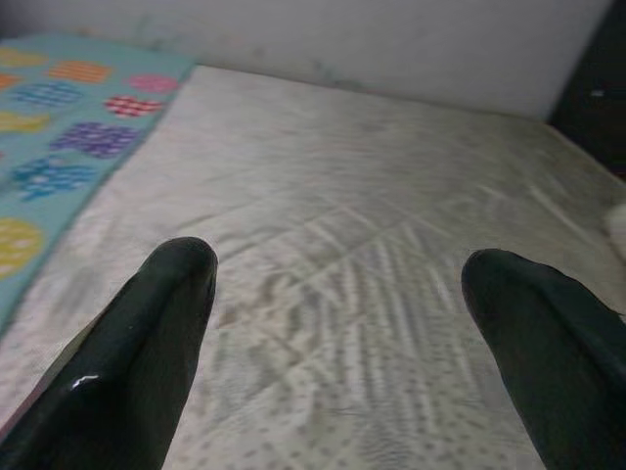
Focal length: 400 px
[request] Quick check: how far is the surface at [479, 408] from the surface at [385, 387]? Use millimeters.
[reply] 108 mm.
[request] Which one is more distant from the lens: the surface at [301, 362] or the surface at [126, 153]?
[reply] The surface at [126, 153].
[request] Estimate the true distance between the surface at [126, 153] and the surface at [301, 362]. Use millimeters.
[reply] 530 mm.
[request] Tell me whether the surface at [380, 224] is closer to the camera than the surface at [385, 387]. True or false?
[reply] False.
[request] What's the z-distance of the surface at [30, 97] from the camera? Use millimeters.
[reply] 830 mm.
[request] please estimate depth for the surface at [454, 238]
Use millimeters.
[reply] 712 mm.
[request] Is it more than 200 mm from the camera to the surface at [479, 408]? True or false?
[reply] True.
